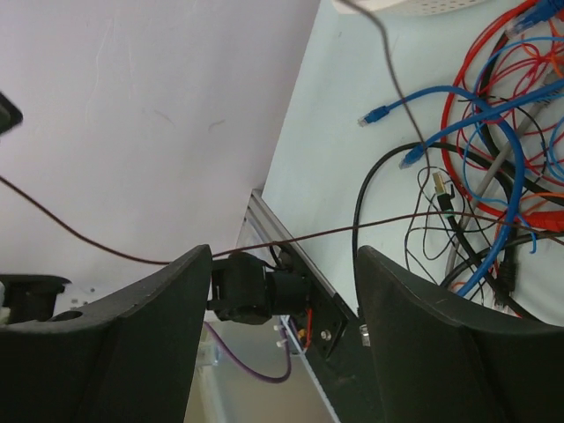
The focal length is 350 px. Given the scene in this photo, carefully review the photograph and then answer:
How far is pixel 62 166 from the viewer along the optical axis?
0.61m

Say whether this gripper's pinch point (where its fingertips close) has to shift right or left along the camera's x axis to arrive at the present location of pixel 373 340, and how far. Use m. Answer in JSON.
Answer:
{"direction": "right", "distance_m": 0.033}

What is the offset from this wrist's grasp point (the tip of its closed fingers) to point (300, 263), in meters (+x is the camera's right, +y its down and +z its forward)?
(0.025, 0.062, 0.391)

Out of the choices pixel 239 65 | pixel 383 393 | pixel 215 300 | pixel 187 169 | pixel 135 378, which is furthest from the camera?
pixel 187 169

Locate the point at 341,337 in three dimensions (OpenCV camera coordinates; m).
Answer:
(0.071, 0.158, 0.442)

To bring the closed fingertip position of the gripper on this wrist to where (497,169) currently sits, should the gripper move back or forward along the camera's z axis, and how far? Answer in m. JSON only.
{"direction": "forward", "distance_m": 0.127}

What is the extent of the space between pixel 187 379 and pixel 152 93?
23.66 inches

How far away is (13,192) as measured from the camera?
0.60 m

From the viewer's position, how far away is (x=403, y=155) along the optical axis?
38.4 cm

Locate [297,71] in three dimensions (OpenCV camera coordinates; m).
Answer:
(0.023, -0.284, 0.687)

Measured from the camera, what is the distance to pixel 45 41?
522 mm

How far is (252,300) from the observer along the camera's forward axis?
0.43 m

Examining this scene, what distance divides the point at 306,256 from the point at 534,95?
0.36 m

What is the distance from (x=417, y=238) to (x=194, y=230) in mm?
532

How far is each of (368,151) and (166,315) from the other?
38.5cm

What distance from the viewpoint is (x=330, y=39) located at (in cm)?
55.5

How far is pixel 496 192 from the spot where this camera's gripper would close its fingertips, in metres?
0.23

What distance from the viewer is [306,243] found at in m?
0.55

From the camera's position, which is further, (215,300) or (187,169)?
(187,169)

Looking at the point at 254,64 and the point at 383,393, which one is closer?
the point at 383,393

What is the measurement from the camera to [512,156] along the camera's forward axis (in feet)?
0.90

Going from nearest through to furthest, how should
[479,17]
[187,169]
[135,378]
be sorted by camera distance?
1. [135,378]
2. [479,17]
3. [187,169]

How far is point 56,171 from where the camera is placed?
23.89 inches

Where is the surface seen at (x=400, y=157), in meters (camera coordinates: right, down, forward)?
(0.129, -0.063, 0.386)

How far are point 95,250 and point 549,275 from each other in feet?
2.42

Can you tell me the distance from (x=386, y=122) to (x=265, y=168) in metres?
0.38

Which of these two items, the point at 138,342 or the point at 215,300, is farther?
the point at 215,300
